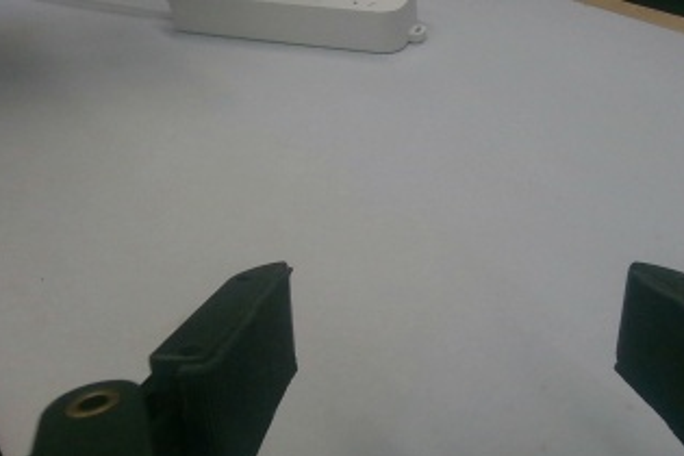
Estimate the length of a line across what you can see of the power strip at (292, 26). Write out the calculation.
Real size: about 20.8 cm
Edges: (176, 26), (424, 26)
Apparent size = 424 - 176 = 248 px
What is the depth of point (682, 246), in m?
0.22
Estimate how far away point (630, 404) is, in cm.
16.2
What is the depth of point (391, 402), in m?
0.16
